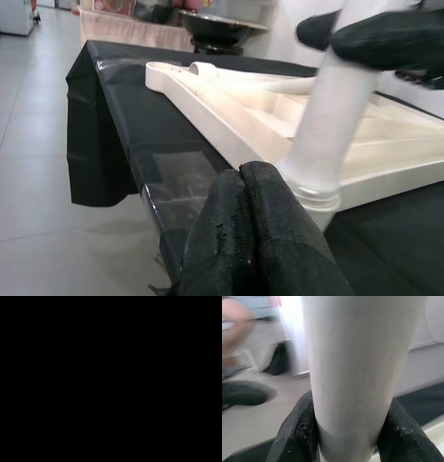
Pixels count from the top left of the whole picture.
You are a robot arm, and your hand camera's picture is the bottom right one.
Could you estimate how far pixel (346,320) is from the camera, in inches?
Estimated at 1.6 inches.
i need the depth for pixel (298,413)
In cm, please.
It's 6.4 centimeters away.
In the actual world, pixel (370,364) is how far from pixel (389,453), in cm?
Roughly 4.3 centimeters in a straight line.
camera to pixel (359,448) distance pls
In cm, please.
Close to 6.5 centimeters.
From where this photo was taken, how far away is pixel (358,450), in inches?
About 2.6 inches from the camera.
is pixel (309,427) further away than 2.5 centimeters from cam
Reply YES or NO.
YES
